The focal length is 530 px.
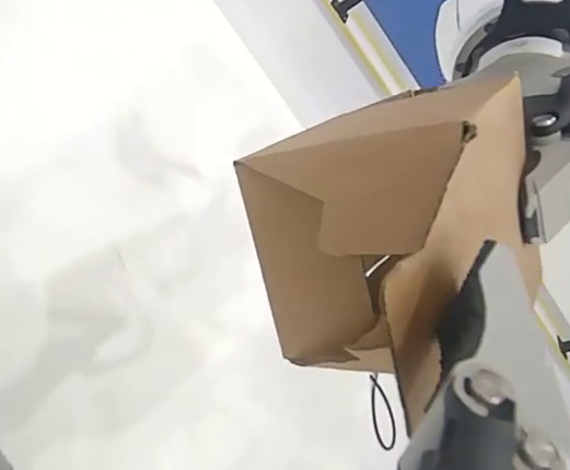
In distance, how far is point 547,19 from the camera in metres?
0.285

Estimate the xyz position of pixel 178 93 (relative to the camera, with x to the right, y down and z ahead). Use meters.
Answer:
(-0.091, -0.123, 0.443)

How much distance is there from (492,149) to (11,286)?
0.232 metres

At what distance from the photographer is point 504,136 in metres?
0.168

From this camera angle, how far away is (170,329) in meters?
0.347

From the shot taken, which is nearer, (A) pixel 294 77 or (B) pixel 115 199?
(B) pixel 115 199

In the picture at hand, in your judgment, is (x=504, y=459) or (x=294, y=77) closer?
(x=504, y=459)

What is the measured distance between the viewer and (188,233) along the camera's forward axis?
0.396m

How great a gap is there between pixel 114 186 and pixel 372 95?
279.0cm

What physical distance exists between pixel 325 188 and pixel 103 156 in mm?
233

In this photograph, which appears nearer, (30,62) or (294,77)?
(30,62)

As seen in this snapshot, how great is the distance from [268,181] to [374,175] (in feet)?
0.140

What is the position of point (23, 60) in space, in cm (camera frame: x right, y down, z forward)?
(-16.8, -11.3, 31.4)

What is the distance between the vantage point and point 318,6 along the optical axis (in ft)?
9.222

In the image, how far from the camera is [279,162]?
0.573 ft

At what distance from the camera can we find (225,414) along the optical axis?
36.6 cm

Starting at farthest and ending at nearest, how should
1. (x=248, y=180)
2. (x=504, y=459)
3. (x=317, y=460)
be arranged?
(x=317, y=460), (x=248, y=180), (x=504, y=459)

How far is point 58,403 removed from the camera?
0.856ft

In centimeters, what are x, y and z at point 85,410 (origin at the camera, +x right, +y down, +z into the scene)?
(-10.7, 9.6, 27.3)

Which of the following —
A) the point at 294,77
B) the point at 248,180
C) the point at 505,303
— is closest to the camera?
the point at 505,303

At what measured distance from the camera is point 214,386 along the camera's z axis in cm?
36.6

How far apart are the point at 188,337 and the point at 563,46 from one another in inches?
10.91

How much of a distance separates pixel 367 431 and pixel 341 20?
9.285ft
